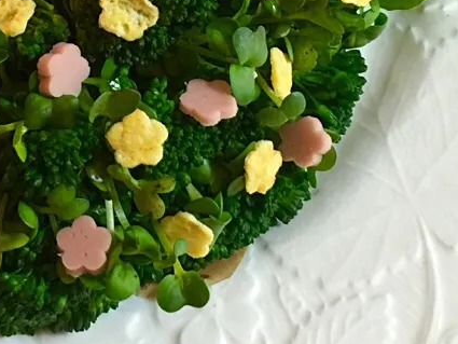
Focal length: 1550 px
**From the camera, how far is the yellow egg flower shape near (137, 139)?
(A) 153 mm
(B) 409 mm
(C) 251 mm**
B

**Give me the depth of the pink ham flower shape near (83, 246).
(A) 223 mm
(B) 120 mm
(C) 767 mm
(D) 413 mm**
D

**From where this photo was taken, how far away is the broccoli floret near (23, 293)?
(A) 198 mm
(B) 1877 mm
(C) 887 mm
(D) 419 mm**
D

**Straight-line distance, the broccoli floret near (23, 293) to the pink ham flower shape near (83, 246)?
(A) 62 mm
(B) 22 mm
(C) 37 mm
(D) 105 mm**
B

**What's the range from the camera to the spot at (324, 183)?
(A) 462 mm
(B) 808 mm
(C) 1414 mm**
A

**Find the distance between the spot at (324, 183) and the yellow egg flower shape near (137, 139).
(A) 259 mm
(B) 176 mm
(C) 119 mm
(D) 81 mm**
D

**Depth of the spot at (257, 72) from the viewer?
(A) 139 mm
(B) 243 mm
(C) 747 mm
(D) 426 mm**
D

